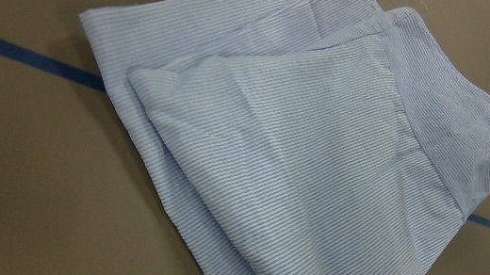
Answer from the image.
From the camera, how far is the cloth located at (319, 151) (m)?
Looks like 0.371 m.
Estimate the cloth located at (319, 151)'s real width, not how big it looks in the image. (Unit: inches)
Just about 12.7 in.
